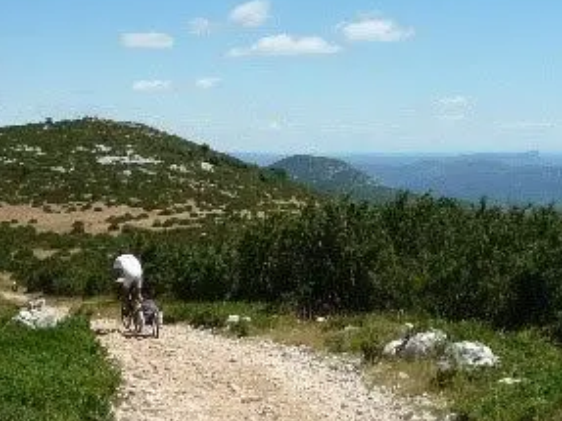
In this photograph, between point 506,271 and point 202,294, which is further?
point 202,294

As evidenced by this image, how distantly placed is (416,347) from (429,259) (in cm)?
641

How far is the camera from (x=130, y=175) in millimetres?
63560

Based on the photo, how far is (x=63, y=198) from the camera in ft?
182

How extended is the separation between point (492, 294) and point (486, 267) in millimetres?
867

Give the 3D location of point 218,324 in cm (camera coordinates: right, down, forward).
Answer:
(-155, 279, 2259)

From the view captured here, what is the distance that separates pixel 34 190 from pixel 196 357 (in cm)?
4179

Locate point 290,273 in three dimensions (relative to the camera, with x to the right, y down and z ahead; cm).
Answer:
(24, 171, 2527)

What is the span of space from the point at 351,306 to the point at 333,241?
188cm

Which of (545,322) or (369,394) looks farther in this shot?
(545,322)

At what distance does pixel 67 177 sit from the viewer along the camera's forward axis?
61604 millimetres

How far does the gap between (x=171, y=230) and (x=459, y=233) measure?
76.8 ft

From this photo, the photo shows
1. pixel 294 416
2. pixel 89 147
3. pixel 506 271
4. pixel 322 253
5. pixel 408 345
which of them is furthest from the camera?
pixel 89 147

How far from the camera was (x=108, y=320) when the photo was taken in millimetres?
24179

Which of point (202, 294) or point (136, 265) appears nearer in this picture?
point (136, 265)

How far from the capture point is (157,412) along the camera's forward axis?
14.0 m

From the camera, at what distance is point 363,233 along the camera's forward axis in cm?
2470

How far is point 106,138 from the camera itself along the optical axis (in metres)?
77.5

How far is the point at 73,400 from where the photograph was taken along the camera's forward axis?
12838 mm

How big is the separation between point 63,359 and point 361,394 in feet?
16.5

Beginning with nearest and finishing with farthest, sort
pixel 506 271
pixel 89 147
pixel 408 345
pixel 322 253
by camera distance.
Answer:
pixel 408 345 < pixel 506 271 < pixel 322 253 < pixel 89 147

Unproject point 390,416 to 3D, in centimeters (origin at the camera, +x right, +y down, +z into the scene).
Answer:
(164, 310, 1406)

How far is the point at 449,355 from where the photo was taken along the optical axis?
16114 millimetres
